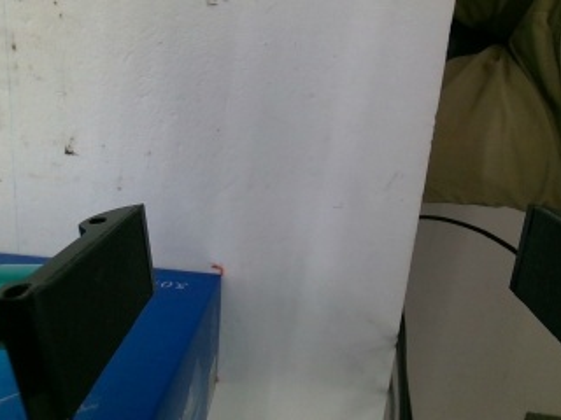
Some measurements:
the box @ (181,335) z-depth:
21 centimeters
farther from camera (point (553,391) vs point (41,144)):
point (553,391)
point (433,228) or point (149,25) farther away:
point (433,228)
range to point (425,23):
25 centimeters
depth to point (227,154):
27 centimeters
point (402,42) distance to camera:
25 centimeters
